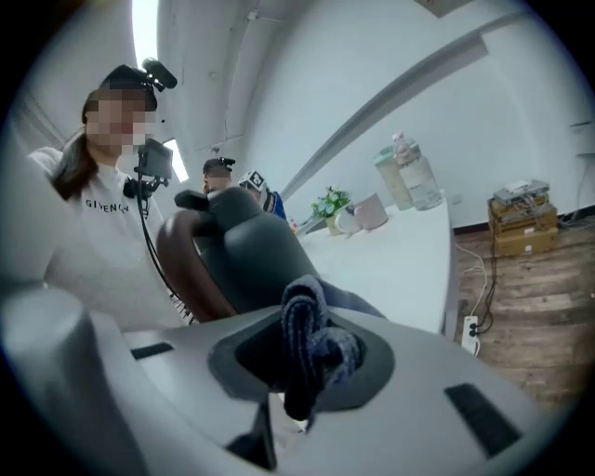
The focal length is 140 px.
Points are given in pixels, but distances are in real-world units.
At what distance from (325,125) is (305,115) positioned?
33.4 centimetres

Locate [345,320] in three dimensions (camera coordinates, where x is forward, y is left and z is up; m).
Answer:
(0.077, -0.027, -0.051)

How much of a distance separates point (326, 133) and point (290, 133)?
63.6 cm

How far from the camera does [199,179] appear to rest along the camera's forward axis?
318.7cm

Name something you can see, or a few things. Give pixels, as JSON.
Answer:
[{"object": "cloth", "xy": [311, 344]}, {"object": "kettle", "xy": [249, 253]}]

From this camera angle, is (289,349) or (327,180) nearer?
(289,349)

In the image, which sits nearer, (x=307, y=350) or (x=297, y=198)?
(x=307, y=350)

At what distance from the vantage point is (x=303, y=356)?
75 millimetres

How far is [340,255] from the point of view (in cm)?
36.9

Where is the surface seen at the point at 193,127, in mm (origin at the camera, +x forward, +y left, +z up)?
(1762, 1941, 1954)

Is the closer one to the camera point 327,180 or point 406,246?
point 406,246

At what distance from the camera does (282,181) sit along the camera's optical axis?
2518mm

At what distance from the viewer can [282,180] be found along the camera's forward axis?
2.50m

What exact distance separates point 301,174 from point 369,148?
1.20 metres

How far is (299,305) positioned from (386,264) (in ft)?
0.66

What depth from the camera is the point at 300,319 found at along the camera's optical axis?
0.08 m

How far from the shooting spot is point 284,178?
2.39 meters

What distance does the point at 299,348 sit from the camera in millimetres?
75
